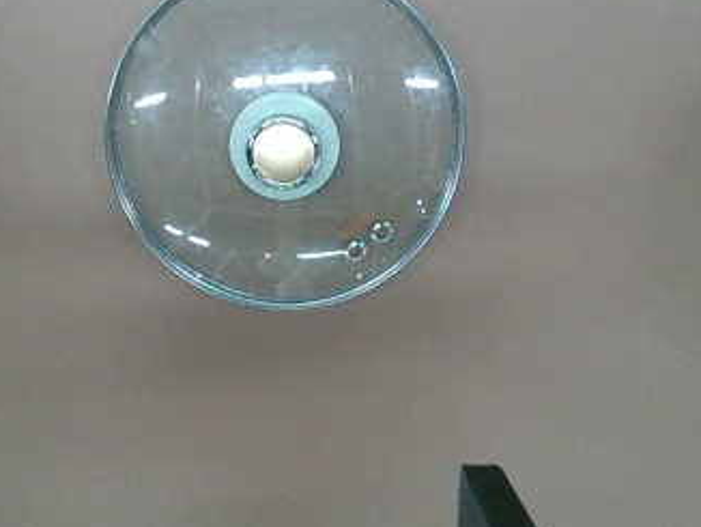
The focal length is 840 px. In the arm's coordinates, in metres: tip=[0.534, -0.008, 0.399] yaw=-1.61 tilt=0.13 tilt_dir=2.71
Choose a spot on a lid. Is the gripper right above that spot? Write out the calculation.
Lid: pixel (284, 130)
Spot straight below the gripper: (280, 152)
Offset right in the picture: about 0.002 m
Offset up in the picture: about 0.013 m
Picture right, in the arm's axes = (cos(yaw), sin(yaw)) = (cos(-1.61), sin(-1.61)) = (-0.039, -0.999)
Picture up, in the arm's axes = (-sin(yaw), cos(yaw)) = (0.999, -0.039)
Move = offset right * picture right + offset up * picture up = 0.002 * (-0.039, -0.999) + 0.013 * (0.999, -0.039) = (0.013, -0.003) m
Target = tip + move = (0.534, -0.008) + (0.013, -0.003) = (0.547, -0.011) m
Length of the move = sqrt(0.013^2 + (-0.003)^2) = 0.013 m
Lined up (within 0.02 m)? 0.013 < 0.02, so yes
